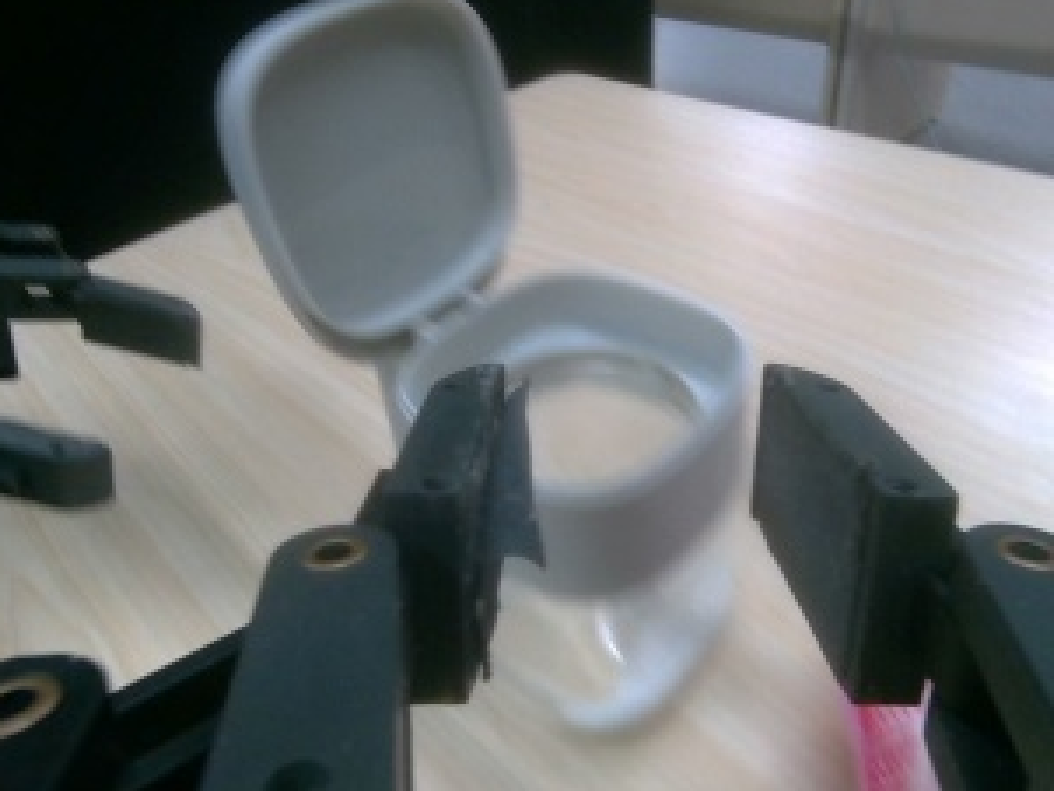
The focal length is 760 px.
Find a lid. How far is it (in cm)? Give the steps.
Location: (365, 141)
Edges: (324, 2), (430, 318)
Span in the image = √((430 − 324)² + (318 − 2)²) = 333 px
Physical span ≈ 7.8 cm
Depth = focal length × physical span ÷ span in the image = 760 × 7.8 ÷ 333 = 17.8 cm
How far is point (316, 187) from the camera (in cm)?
16.9
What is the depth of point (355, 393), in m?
0.343
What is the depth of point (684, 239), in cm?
42.6
